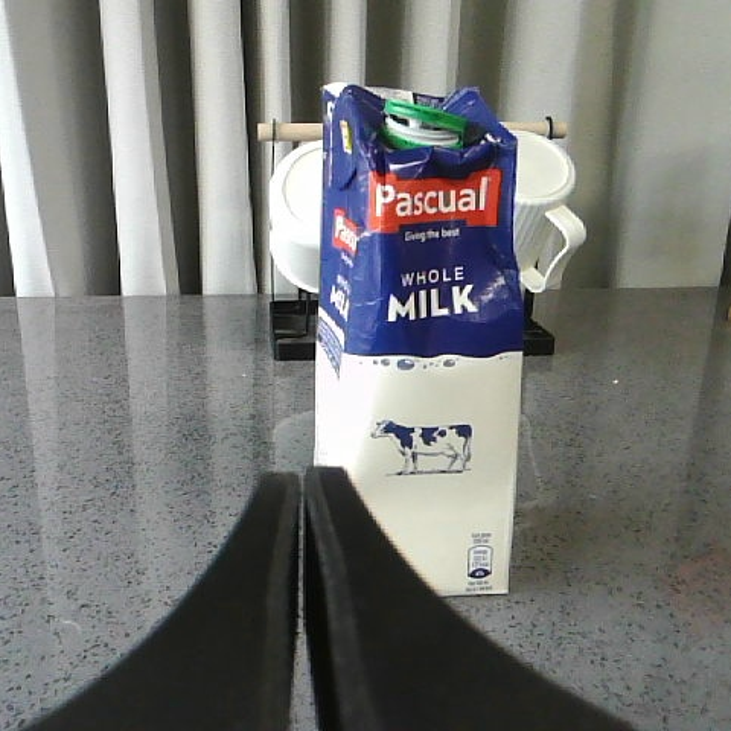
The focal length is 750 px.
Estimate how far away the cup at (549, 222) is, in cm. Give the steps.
Physical span ~ 10.6 cm
Edge pixels: (549, 140), (549, 287)
Span in pixels = 287 - 140 = 147 px
Distance from the camera = focal length * physical span / span in pixels = 750 * 10.6 / 147 = 54.1 cm
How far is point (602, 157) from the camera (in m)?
0.789
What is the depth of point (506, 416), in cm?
27.7
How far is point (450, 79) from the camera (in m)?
0.706
